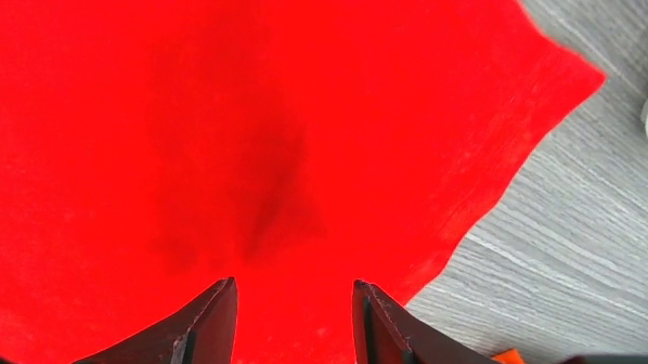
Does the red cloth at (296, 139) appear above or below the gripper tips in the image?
Above.
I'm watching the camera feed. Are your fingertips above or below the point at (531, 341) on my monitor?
Above.
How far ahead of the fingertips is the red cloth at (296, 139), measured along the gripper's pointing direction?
Approx. 4.3 cm.
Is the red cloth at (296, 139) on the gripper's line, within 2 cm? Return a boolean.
False
